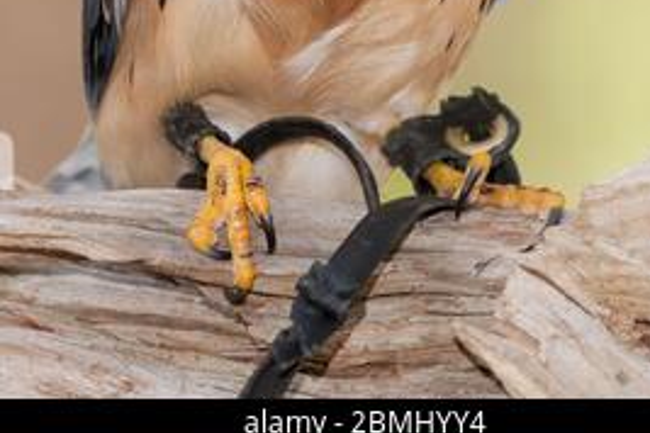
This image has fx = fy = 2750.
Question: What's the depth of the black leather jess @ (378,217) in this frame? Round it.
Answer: 50 cm

